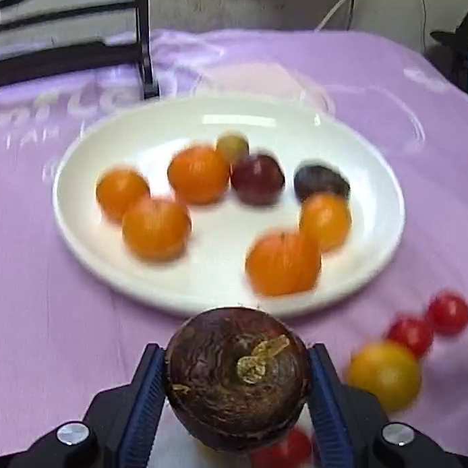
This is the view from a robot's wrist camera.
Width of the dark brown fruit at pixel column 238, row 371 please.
around 38 millimeters

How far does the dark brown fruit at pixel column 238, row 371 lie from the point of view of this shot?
around 103 millimeters

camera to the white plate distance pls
around 349 millimeters

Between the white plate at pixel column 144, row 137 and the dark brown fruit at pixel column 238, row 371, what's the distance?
around 290 millimeters

